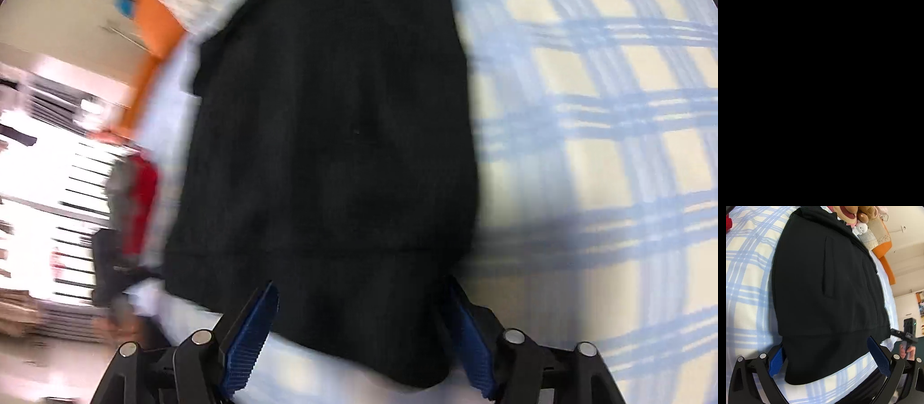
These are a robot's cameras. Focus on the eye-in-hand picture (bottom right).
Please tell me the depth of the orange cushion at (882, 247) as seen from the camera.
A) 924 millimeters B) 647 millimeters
A
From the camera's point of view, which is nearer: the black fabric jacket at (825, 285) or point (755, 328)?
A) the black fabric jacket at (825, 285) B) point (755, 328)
B
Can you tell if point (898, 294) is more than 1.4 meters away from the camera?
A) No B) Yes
B
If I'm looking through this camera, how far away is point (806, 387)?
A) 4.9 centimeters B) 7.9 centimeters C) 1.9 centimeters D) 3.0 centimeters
B
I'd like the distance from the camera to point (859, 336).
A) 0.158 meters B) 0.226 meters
A
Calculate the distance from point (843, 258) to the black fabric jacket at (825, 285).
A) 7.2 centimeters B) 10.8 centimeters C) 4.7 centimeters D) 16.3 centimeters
B
